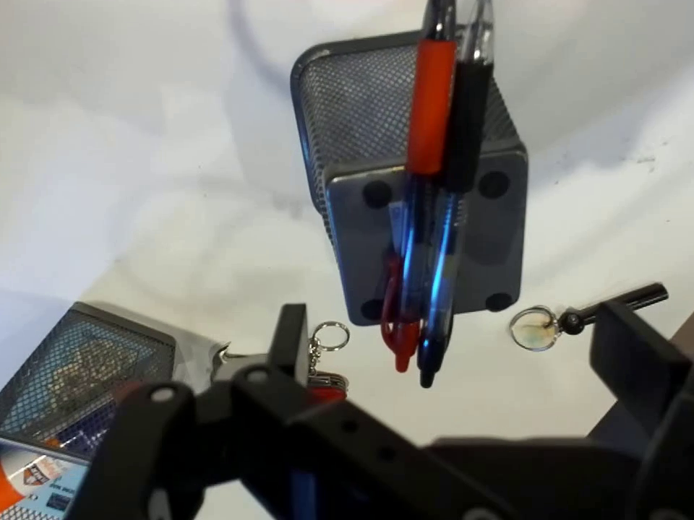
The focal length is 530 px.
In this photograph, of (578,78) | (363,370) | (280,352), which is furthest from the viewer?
(363,370)

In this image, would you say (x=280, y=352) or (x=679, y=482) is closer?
(x=679, y=482)

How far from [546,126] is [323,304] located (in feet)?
0.55

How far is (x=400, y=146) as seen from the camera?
183mm

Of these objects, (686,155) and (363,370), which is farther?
(363,370)

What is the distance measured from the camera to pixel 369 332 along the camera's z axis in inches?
14.13

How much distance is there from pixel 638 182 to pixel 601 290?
7.9 cm

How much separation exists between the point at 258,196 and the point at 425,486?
238mm

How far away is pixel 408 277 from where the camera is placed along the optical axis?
184 millimetres

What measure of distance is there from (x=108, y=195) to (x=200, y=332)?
0.11 m

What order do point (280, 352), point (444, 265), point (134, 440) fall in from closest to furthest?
point (134, 440)
point (280, 352)
point (444, 265)

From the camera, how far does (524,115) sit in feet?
0.90

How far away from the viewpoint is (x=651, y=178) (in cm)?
29.8

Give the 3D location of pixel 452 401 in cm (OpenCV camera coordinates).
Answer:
(8.1, 10.8, 40.4)

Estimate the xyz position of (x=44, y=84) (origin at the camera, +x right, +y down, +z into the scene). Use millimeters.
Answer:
(-145, -84, 256)

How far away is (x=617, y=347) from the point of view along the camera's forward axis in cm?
14.4

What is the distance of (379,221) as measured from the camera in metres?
0.18

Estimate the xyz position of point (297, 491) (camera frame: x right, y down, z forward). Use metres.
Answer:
(-0.009, 0.043, 0.098)

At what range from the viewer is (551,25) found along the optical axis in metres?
0.25

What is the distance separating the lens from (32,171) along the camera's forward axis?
0.28m

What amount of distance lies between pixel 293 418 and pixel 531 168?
240mm

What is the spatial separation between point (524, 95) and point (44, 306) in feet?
1.01

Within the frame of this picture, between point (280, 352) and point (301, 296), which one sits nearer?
point (280, 352)
